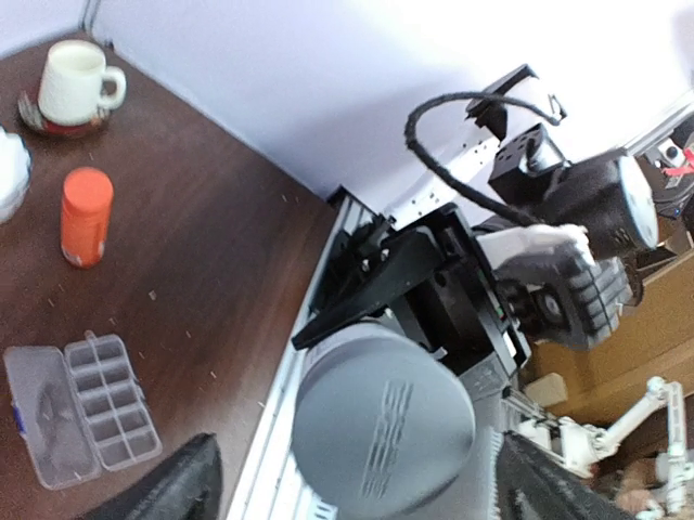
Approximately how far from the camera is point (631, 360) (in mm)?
2000

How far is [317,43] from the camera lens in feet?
1.811

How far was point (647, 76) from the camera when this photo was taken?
1.456 feet

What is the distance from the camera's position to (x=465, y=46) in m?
0.509

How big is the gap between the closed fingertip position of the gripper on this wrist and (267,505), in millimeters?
337

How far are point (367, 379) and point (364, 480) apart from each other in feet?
0.096

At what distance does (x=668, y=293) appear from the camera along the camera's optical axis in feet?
6.520

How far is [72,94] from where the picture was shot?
0.357 metres

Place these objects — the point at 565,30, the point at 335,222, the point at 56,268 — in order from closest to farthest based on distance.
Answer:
the point at 56,268
the point at 565,30
the point at 335,222

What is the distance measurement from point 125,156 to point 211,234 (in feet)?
0.604

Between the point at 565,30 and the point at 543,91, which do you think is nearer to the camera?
the point at 543,91

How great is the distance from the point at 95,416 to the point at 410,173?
64.4cm

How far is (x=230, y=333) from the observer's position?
1.419ft

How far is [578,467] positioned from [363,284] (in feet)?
3.110

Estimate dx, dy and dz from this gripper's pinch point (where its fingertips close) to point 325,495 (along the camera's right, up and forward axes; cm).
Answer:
(-1.0, -0.9, -0.6)

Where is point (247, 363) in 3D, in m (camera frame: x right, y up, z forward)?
(-0.134, -0.114, 0.426)

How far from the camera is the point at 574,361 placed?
243.4 cm

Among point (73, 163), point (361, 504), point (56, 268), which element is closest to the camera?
point (361, 504)

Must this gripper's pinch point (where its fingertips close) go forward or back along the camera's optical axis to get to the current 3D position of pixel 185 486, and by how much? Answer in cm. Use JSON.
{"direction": "back", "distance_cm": 1.8}

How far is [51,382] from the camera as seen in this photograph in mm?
260

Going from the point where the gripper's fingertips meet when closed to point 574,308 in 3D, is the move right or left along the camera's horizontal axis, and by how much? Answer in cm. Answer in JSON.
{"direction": "right", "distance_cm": 7.2}

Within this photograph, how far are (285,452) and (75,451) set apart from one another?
23.8 centimetres

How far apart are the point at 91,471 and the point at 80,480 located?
1.5 cm

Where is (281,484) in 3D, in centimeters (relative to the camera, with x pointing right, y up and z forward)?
(-8.6, -24.5, 36.4)

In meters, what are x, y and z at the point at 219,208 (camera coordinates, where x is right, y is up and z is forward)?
(-0.207, 0.095, 0.521)

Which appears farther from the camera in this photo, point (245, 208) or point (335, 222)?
point (335, 222)

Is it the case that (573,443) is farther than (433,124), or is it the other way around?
(573,443)
